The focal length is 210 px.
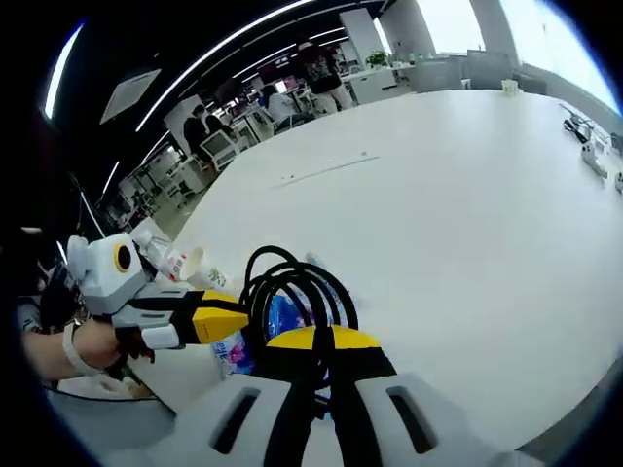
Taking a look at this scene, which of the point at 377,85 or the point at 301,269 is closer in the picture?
the point at 301,269

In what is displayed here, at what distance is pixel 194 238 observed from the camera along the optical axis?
1.840 ft

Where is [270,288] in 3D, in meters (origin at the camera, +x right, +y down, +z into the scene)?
(-0.040, 0.042, 0.160)

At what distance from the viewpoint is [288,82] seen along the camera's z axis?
2551mm

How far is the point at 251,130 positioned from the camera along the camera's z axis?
3.115m

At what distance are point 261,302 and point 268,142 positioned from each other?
0.996m

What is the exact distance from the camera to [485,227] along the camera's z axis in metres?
0.222

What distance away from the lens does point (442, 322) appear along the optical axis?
17.8cm

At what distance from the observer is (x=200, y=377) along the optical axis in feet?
0.768

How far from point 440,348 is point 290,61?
11.749 ft

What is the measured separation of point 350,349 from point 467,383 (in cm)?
16.3

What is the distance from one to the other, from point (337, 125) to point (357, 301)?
715 mm

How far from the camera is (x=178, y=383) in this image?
23.2 centimetres

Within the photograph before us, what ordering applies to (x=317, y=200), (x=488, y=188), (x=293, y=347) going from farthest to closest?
1. (x=317, y=200)
2. (x=488, y=188)
3. (x=293, y=347)

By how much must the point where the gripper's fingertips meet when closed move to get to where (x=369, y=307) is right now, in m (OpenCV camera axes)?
(0.047, 0.028, 0.101)

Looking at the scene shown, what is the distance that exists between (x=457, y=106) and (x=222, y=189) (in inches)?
38.27

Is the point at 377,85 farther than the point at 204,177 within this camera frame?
No

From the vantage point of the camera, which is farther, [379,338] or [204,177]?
[204,177]

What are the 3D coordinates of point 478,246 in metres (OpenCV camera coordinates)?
(0.207, 0.012, 0.211)

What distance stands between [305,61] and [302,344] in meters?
2.769

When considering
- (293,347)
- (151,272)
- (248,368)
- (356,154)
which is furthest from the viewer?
(151,272)

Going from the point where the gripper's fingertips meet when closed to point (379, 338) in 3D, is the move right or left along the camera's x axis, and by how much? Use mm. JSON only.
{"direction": "right", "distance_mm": 53}

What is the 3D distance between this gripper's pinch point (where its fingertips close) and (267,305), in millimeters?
68

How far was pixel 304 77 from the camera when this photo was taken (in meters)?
2.015

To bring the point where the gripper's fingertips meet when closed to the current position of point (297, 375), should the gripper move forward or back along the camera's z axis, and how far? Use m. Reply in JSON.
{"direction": "back", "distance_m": 0.064}

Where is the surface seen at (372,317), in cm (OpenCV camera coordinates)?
(6.0, 9.2, 21.8)

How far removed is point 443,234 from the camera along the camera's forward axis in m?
0.247
